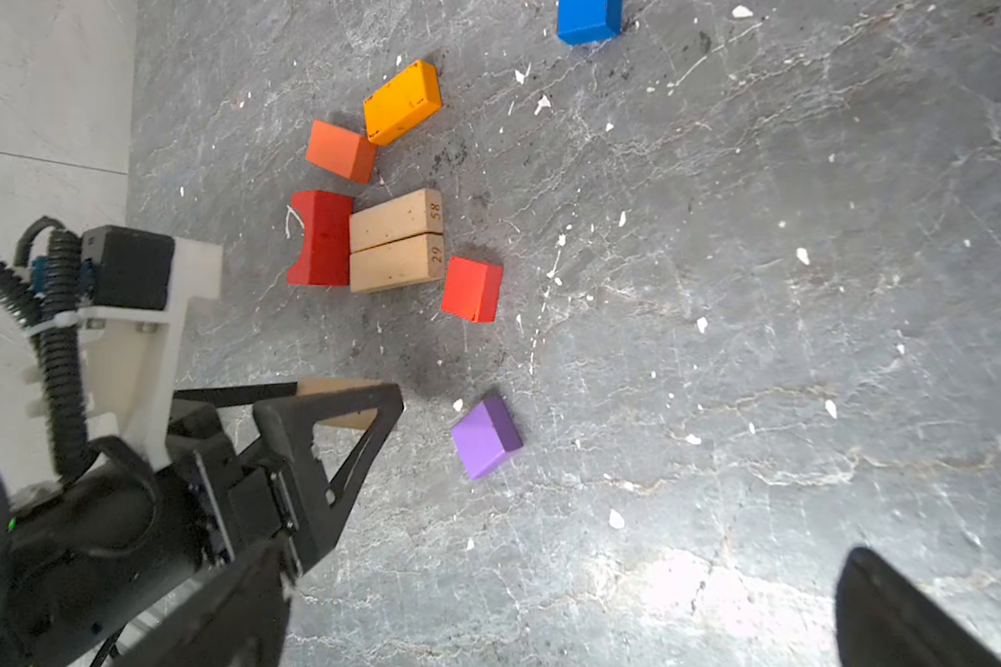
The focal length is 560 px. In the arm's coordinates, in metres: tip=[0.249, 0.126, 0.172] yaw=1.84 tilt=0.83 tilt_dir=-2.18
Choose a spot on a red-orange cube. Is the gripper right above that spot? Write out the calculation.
Red-orange cube: at (340, 151)
Spot straight below the gripper: (787, 432)
Error right in the image ≈ -0.282 m
Error up in the image ≈ 0.157 m
Image right, in the arm's axes = (cos(yaw), sin(yaw)) = (cos(1.84), sin(1.84)) = (-0.266, 0.964)
Image up, in the arm's axes = (-sin(yaw), cos(yaw)) = (-0.964, -0.266)
Move = error right · image right + error up · image up = -0.282 · (-0.266, 0.964) + 0.157 · (-0.964, -0.266) = (-0.076, -0.314) m
New position = tip + move = (0.249, 0.126) + (-0.076, -0.314) = (0.173, -0.188) m
Length of the move = √((-0.076)² + (-0.314)²) = 0.323 m
Lined up (within 0.02 m)? 0.323 ≥ 0.02, so no
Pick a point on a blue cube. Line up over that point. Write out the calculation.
Blue cube: at (590, 4)
Spot straight below the gripper: (787, 432)
Error right in the image ≈ -0.078 m
Error up in the image ≈ 0.190 m
Image right, in the arm's axes = (cos(yaw), sin(yaw)) = (cos(1.84), sin(1.84)) = (-0.266, 0.964)
Image up, in the arm's axes = (-sin(yaw), cos(yaw)) = (-0.964, -0.266)
Move = error right · image right + error up · image up = -0.078 · (-0.266, 0.964) + 0.190 · (-0.964, -0.266) = (-0.162, -0.126) m
New position = tip + move = (0.249, 0.126) + (-0.162, -0.126) = (0.087, 0.000) m
Length of the move = √((-0.162)² + (-0.126)²) = 0.205 m
Lined up before moving (within 0.02 m)? 0.205 ≥ 0.02, so no
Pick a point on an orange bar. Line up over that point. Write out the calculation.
Orange bar: at (403, 100)
Spot straight below the gripper: (787, 432)
Error right in the image ≈ -0.218 m
Error up in the image ≈ 0.176 m
Image right, in the arm's axes = (cos(yaw), sin(yaw)) = (cos(1.84), sin(1.84)) = (-0.266, 0.964)
Image up, in the arm's axes = (-sin(yaw), cos(yaw)) = (-0.964, -0.266)
Move = error right · image right + error up · image up = -0.218 · (-0.266, 0.964) + 0.176 · (-0.964, -0.266) = (-0.112, -0.257) m
New position = tip + move = (0.249, 0.126) + (-0.112, -0.257) = (0.137, -0.131) m
Length of the move = √((-0.112)² + (-0.257)²) = 0.280 m
Lined up before moving (within 0.02 m)? 0.280 ≥ 0.02, so no
